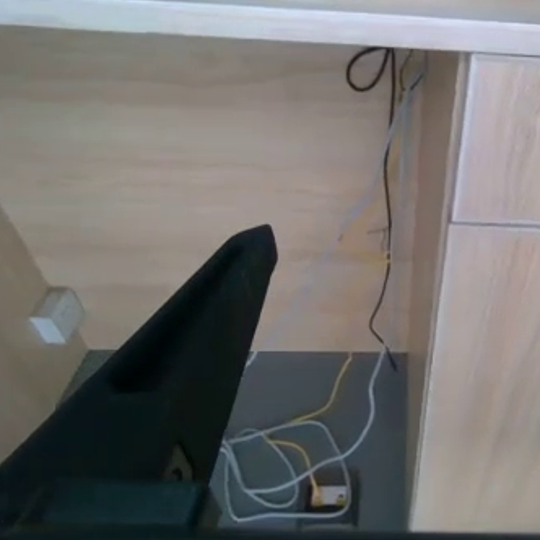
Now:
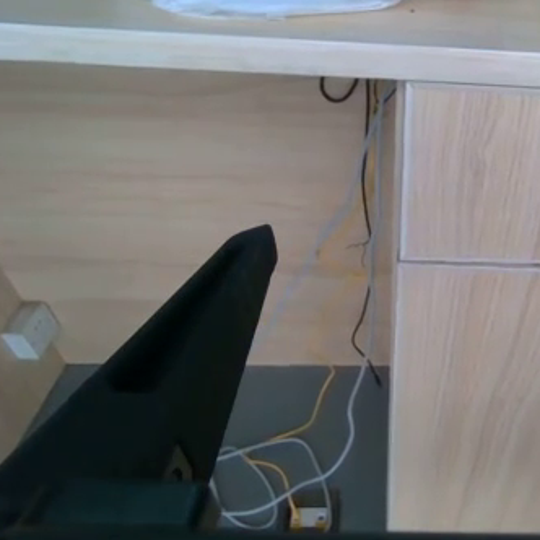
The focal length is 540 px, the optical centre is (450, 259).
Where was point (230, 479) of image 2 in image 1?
[251, 458]
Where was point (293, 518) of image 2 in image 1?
[314, 495]
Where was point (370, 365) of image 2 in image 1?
[387, 350]
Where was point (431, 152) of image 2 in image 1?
[489, 118]
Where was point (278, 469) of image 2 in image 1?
[300, 448]
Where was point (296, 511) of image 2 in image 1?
[318, 489]
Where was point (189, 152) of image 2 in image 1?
[218, 139]
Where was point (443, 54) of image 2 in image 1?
[507, 28]
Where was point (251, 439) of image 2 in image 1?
[271, 422]
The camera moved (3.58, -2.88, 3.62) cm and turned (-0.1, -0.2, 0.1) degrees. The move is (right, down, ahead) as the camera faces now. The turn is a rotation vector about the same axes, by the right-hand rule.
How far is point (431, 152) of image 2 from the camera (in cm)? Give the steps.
Same point in image 1: (489, 118)
Lens distortion: small
Corrected for the turn = (489, 118) rotated by (0.1, 0.2, -0.1) degrees = (491, 117)
Disparity in x = 491 − 431 = 60 px
Pixels from centre = 491 − 450 = 41 px
Depth = (focal length × move right − pixels from centre × move ahead) / disparity = (540 × 3.58 − 41 × 3.62) / 60 = (1933.2 − 148.42) / 60 = 1784.78 / 60 = 29.7 cm
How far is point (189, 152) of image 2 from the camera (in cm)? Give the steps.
Same point in image 1: (218, 139)
Lens distortion: small
Corrected for the turn = (218, 139) rotated by (0.1, 0.2, -0.1) degrees = (220, 139)
Disparity in x = 220 − 189 = 31 px
Pixels from centre = 220 − 450 = -230 px
Depth = (focal length × move right − pixels from centre × move ahead) / disparity = (540 × 3.58 − (-230) × 3.62) / 31 = (1933.2 − (-832.6)) / 31 = 2765.8 / 31 = 89.2 cm
